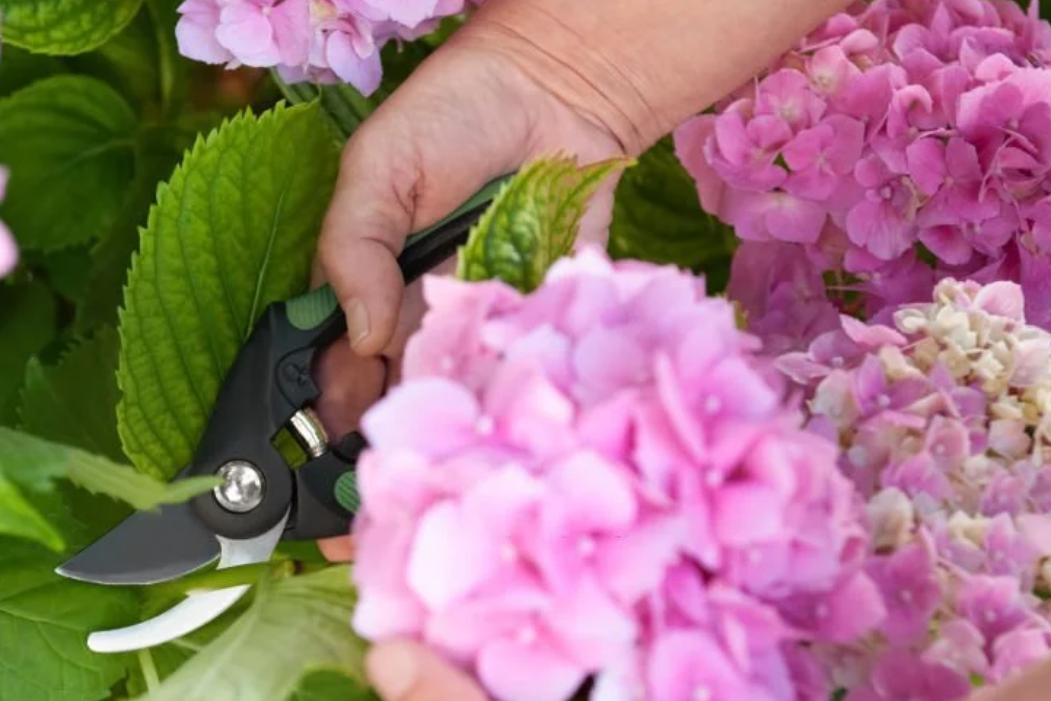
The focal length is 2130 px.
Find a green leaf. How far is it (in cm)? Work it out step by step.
Position in the image: (216, 271)
Edge pixels: (130, 456), (295, 108)
Apparent size = √((295 − 130)² + (456 − 108)²) = 385 px
Real size ≈ 14.2 cm
Depth = focal length × real size ÷ apparent size = 2130 × 14.2 ÷ 385 = 78.6 cm
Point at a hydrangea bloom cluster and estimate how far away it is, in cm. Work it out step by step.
Position in the image: (610, 510)
Edge pixels: (408, 359), (824, 685)
Apparent size = √((824 − 408)² + (685 − 359)²) = 529 px
Real size ≈ 14.6 cm
Depth = focal length × real size ÷ apparent size = 2130 × 14.6 ÷ 529 = 58.8 cm
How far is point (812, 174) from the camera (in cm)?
86.1
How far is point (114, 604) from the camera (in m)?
0.772
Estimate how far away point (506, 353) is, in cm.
59.6
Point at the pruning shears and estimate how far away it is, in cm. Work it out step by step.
Position in the image: (254, 458)
Edge pixels: (111, 652), (496, 181)
Apparent size = √((496 − 111)² + (652 − 181)²) = 608 px
Real size ≈ 21.2 cm
Depth = focal length × real size ÷ apparent size = 2130 × 21.2 ÷ 608 = 74.3 cm
